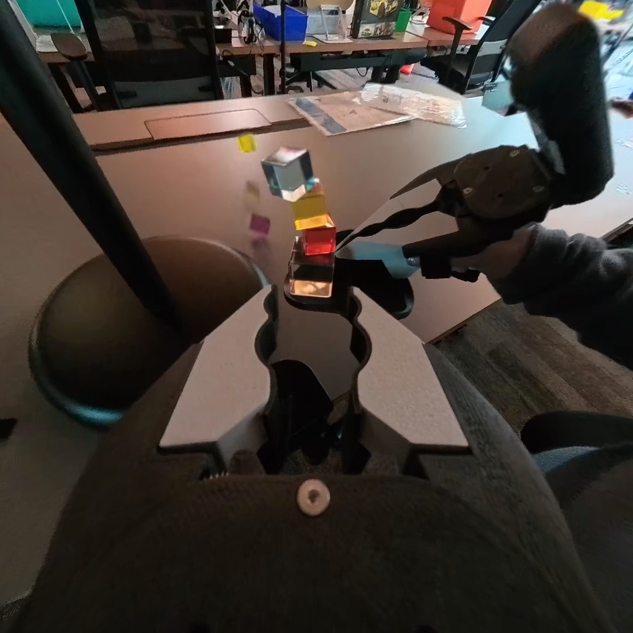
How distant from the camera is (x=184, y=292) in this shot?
0.296m

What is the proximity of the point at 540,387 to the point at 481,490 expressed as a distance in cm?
158.3

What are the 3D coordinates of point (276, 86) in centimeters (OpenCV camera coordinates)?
(-39.1, -225.0, 259.5)

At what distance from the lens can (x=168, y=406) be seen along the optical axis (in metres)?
0.071

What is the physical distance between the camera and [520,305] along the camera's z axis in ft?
4.941

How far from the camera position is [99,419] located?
0.227m

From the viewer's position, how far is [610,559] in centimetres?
15.0

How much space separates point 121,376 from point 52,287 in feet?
0.594

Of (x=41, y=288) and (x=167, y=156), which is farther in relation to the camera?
(x=167, y=156)

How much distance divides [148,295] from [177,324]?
0.038m

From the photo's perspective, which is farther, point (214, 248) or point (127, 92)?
point (127, 92)

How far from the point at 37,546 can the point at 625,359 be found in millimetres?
502

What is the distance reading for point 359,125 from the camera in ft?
2.171

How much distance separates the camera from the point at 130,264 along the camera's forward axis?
22.3 centimetres

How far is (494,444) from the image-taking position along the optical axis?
63 millimetres

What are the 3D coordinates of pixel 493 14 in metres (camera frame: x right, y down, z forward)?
(2.063, -3.525, 3.098)

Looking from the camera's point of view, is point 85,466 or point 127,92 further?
point 127,92

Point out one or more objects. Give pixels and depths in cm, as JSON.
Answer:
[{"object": "yellow cube", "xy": [246, 142], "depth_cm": 51.3}, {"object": "purple cube", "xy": [259, 223], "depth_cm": 42.0}, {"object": "disc", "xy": [394, 301], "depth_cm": 24.7}, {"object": "table", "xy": [171, 192], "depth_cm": 44.1}]
